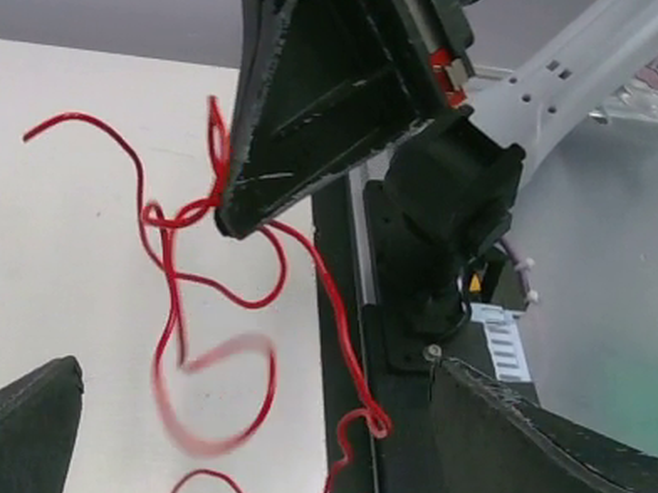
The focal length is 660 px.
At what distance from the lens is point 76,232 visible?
513 mm

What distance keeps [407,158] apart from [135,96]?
0.304 metres

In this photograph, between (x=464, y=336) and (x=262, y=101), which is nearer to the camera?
(x=262, y=101)

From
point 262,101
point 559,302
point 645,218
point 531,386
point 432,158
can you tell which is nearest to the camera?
point 262,101

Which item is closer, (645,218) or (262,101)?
(262,101)

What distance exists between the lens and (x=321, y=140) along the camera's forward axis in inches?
9.59

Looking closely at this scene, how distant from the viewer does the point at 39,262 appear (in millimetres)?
486

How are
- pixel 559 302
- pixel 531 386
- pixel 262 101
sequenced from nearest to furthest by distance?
pixel 262 101
pixel 531 386
pixel 559 302

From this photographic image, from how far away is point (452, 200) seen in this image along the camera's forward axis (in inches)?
17.73

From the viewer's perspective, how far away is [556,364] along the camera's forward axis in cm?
54.1

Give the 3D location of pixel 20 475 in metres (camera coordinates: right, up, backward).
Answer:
(-0.052, -0.039, -0.104)

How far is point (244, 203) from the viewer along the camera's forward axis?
23.7 centimetres

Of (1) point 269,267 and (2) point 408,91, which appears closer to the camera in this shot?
(2) point 408,91

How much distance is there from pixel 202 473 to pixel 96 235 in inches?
8.43

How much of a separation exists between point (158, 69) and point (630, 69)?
42.5 centimetres

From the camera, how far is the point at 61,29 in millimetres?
696

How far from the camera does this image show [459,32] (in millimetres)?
234

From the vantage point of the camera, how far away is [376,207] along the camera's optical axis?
59.4 cm

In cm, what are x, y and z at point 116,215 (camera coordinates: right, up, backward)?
(-17.6, 2.6, -53.3)

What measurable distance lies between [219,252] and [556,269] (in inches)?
11.93

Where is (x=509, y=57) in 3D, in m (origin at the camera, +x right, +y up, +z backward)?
(0.203, 0.214, -0.792)

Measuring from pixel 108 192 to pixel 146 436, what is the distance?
224 millimetres

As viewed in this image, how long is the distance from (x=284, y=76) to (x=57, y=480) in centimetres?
15.5
